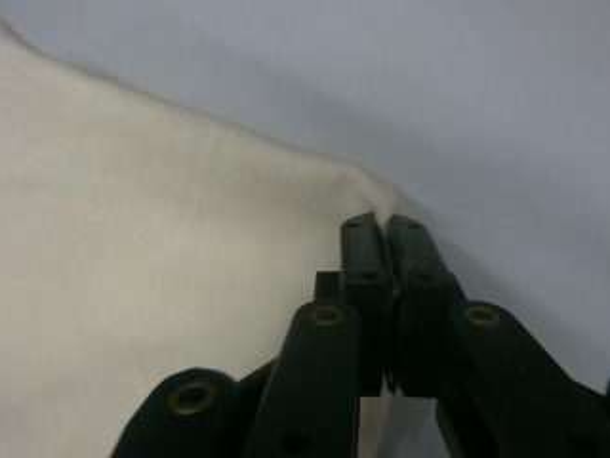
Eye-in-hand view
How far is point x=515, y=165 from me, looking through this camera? Its depth is about 129mm.
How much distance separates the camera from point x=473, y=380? That's 59mm.
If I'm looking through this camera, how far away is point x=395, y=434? Close to 93mm.
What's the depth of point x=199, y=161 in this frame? About 109mm.
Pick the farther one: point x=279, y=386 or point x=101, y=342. Point x=101, y=342, by depth.
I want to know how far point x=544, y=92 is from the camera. Roughly 138mm from the viewpoint.
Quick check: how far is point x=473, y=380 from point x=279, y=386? It comes to 29mm.
